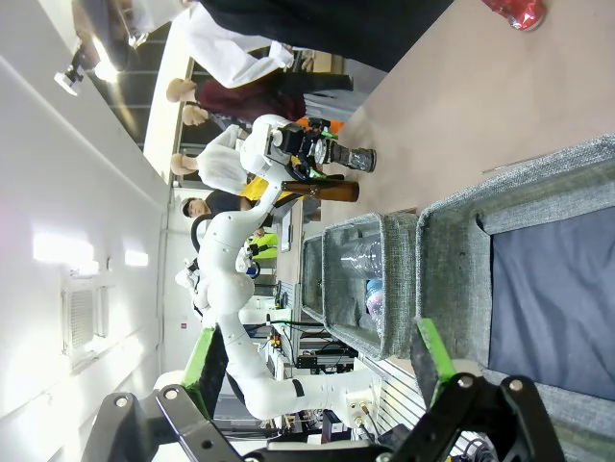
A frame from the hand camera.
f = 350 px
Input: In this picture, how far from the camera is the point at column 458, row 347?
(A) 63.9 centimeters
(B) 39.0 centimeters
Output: (B) 39.0 centimeters
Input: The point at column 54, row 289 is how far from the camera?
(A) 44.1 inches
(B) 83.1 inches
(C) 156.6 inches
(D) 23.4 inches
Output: (B) 83.1 inches
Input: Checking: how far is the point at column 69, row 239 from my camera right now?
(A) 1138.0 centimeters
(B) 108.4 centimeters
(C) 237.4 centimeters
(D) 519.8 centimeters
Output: (C) 237.4 centimeters
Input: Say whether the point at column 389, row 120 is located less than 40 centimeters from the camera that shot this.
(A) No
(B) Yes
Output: (A) No
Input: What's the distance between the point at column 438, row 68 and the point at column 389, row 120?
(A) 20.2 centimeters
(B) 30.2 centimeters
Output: (A) 20.2 centimeters
